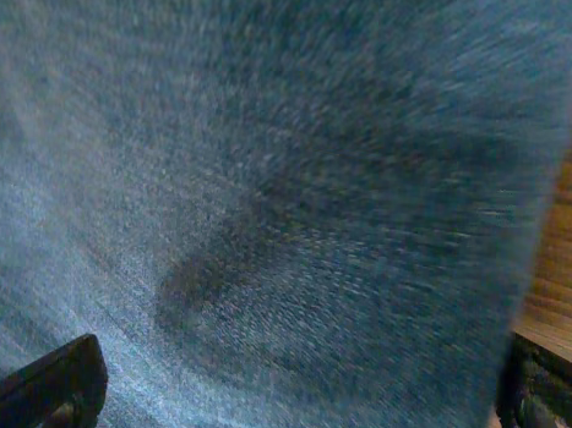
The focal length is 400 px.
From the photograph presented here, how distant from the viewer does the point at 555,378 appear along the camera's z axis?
0.069m

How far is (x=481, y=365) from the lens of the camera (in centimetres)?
9.1

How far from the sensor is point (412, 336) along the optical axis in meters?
0.094

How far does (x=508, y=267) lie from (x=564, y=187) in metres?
0.029

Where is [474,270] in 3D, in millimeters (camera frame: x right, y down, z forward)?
(43, 13, 88)

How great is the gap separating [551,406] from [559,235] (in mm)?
46

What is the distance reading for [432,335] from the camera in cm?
9.3

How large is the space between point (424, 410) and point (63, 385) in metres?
0.081

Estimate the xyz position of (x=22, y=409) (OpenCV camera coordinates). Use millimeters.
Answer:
(-45, 33, 69)

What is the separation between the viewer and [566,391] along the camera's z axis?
67 millimetres

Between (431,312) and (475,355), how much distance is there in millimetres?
15

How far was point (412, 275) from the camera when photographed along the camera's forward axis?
91mm

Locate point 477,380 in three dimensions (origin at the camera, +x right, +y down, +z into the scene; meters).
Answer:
(0.045, 0.040, 0.092)

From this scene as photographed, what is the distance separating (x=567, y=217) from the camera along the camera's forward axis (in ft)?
0.319

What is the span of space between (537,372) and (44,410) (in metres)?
0.094

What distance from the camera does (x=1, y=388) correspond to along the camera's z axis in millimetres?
69

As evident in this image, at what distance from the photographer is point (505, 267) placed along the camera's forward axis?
3.45 inches
